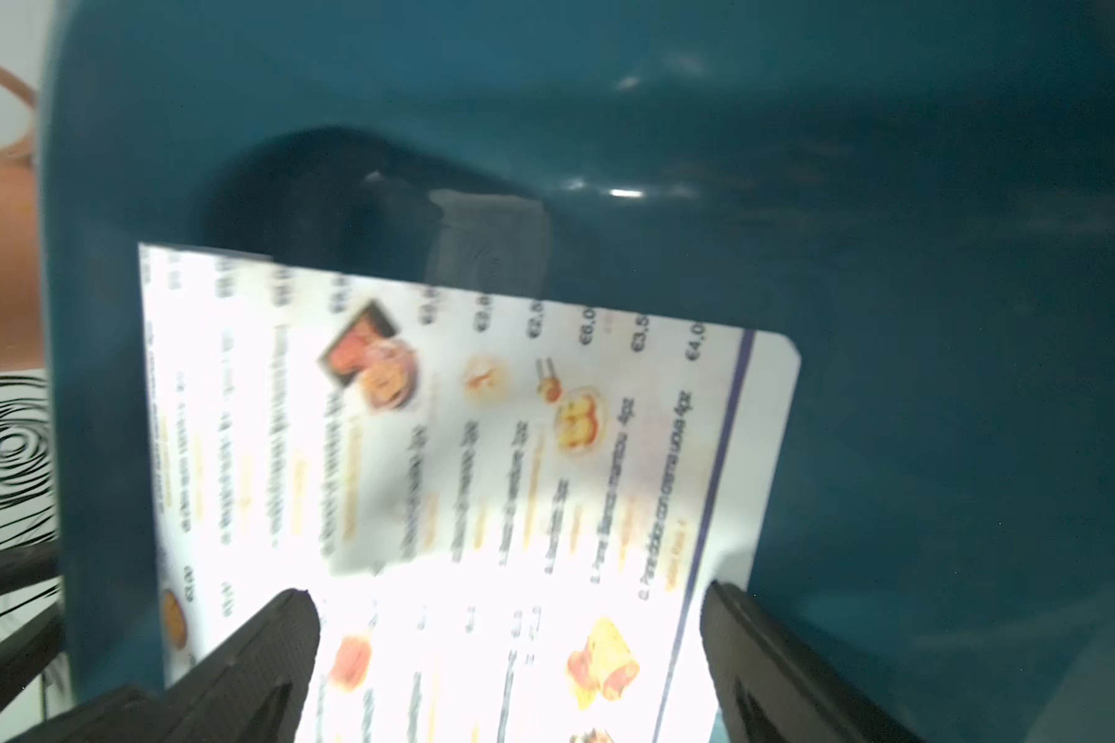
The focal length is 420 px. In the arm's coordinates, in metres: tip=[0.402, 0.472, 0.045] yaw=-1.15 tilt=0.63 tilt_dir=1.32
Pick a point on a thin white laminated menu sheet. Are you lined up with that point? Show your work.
Thin white laminated menu sheet: pixel (485, 465)
Spot straight below the gripper: (518, 599)
Offset right in the picture ≈ -0.008 m
Offset up in the picture ≈ 0.030 m
Picture right, in the arm's axes = (cos(yaw), sin(yaw)) = (cos(-1.15), sin(-1.15)) = (0.408, -0.913)
Picture up, in the arm's axes = (-sin(yaw), cos(yaw)) = (0.913, 0.408)
Move = offset right × picture right + offset up × picture up = -0.008 × (0.408, -0.913) + 0.030 × (0.913, 0.408) = (0.024, 0.020) m
Goal = tip + move = (0.402, 0.472) + (0.024, 0.020) = (0.426, 0.492) m
Distance to move = √(0.024² + 0.020²) = 0.031 m
Lined up (within 0.02 m)? 0.031 ≥ 0.02, so no
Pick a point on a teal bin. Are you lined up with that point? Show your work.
Teal bin: pixel (865, 158)
Spot straight below the gripper: (518, 599)
Offset right in the picture ≈ 0.061 m
Offset up in the picture ≈ 0.088 m
Picture right, in the arm's axes = (cos(yaw), sin(yaw)) = (cos(-1.15), sin(-1.15)) = (0.408, -0.913)
Picture up, in the arm's axes = (-sin(yaw), cos(yaw)) = (0.913, 0.408)
Move = offset right × picture right + offset up × picture up = 0.061 × (0.408, -0.913) + 0.088 × (0.913, 0.408) = (0.105, -0.020) m
Goal = tip + move = (0.402, 0.472) + (0.105, -0.020) = (0.507, 0.452) m
Distance to move = √(0.105² + (-0.020)²) = 0.107 m
Lined up (within 0.02 m)? 0.107 ≥ 0.02, so no
